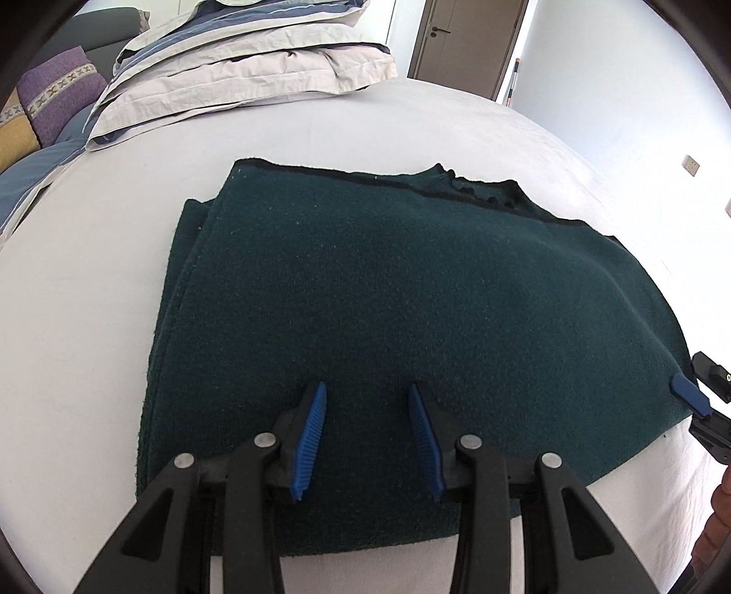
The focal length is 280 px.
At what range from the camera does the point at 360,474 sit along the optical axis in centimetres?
9.8

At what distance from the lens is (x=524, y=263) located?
0.176 metres

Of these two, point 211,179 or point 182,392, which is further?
point 211,179

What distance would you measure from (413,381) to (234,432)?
0.259 ft

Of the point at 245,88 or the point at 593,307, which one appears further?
the point at 245,88

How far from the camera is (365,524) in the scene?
0.086 meters

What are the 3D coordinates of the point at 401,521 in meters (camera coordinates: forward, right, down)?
(0.089, 0.014, 0.082)

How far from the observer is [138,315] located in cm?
13.3

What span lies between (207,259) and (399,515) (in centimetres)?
15.9

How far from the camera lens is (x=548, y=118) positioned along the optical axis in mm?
1517

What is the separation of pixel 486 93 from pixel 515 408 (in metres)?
3.194

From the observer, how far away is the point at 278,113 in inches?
14.48

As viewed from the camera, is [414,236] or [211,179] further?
[211,179]

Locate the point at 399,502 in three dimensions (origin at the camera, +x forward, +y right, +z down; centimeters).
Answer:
(9.3, 1.4, 7.4)

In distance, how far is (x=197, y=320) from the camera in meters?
0.117

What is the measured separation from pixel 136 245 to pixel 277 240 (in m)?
0.134

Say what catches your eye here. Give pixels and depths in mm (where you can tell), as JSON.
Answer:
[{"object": "white bed", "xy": [83, 320]}, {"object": "dark green knit sweater", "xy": [389, 298], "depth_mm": 141}, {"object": "door", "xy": [466, 41]}]

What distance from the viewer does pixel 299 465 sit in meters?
0.069
